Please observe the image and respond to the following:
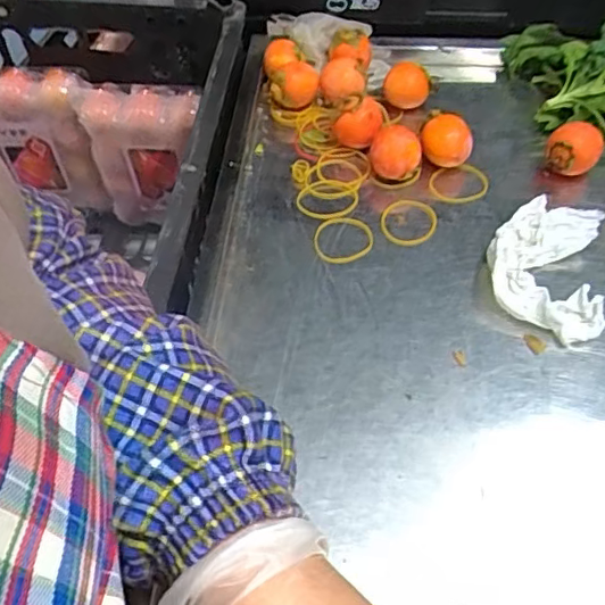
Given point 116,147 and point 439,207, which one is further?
point 116,147

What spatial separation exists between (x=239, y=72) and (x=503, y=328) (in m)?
0.394

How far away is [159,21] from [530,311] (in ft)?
1.467

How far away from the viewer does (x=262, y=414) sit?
0.247 m

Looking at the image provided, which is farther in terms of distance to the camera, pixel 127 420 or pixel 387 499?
pixel 387 499

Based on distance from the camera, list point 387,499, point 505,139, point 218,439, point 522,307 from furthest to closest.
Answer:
point 505,139, point 522,307, point 387,499, point 218,439

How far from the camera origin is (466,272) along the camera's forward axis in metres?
0.485

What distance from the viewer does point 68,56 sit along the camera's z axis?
25.99 inches

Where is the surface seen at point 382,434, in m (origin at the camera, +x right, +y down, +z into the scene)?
(0.051, 0.085, 0.407)

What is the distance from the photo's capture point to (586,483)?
0.383 metres

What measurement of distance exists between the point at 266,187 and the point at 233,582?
0.388 meters

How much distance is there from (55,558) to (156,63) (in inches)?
23.41

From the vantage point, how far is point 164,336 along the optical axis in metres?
0.273

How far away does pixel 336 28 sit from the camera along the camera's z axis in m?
0.637

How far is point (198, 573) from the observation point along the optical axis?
21.0 centimetres

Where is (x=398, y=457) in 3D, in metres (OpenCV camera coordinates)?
(0.060, 0.097, 0.398)

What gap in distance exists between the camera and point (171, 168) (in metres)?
0.674

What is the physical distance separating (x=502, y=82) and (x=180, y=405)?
552 mm

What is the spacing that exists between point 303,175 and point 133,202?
26.3cm

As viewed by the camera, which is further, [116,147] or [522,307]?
[116,147]

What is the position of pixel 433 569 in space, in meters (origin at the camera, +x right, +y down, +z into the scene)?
(0.073, 0.149, 0.355)

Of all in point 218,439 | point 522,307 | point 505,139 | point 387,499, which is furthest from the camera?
point 505,139

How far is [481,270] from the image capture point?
0.491 meters
